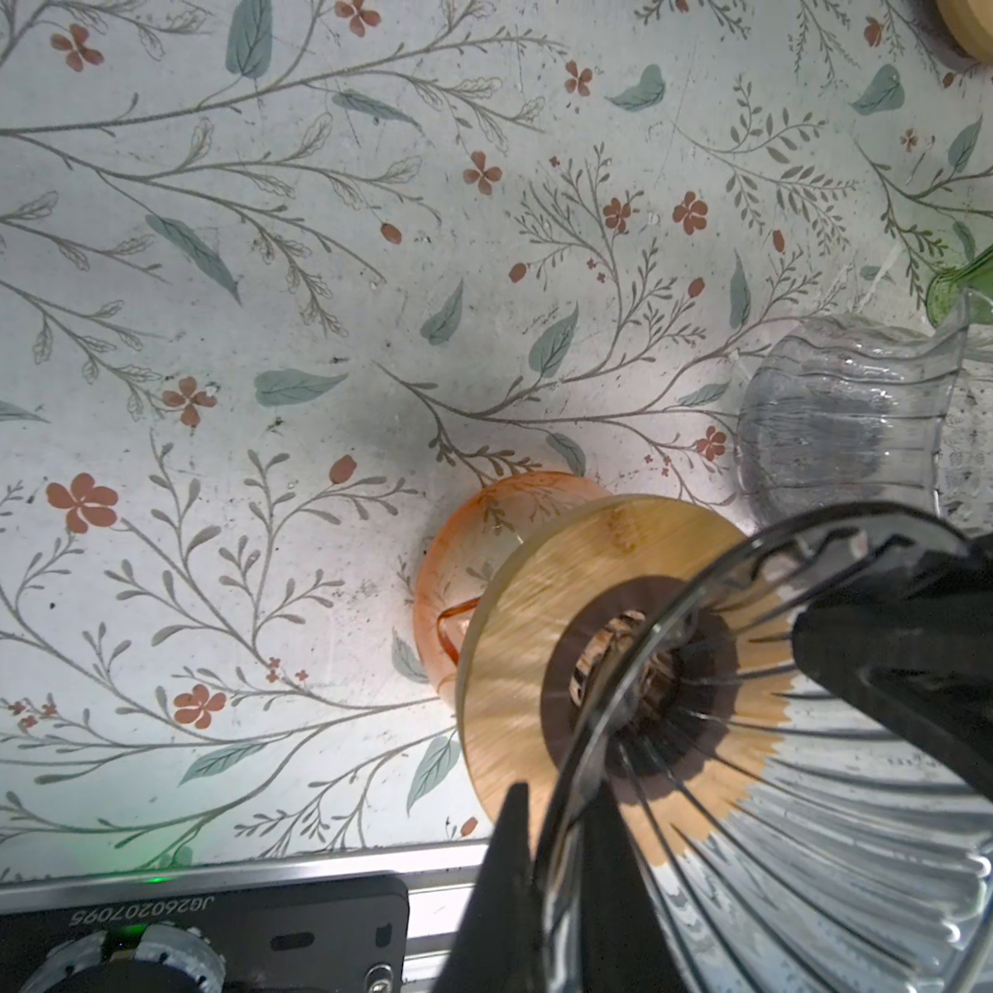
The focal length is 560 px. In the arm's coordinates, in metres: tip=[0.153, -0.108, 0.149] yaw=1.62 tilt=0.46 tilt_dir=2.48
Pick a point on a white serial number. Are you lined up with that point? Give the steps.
White serial number: at (139, 913)
Going straight down, the gripper lands at: (491, 695)
Error right in the picture ~ -0.112 m
Error up in the picture ~ -0.107 m
Picture right, in the arm's axes = (cos(yaw), sin(yaw)) = (cos(1.62), sin(1.62)) = (-0.049, 0.999)
Picture up, in the arm's axes = (-sin(yaw), cos(yaw)) = (-0.999, -0.049)
Move = error right * picture right + error up * picture up = -0.112 * (-0.049, 0.999) + (-0.107) * (-0.999, -0.049) = (0.112, -0.107) m
Target = tip + move = (0.153, -0.108) + (0.112, -0.107) = (0.265, -0.215) m
Length of the move = sqrt(0.112**2 + (-0.107)**2) = 0.155 m
Lined up (within 0.02 m)? 0.155 >= 0.02, so no
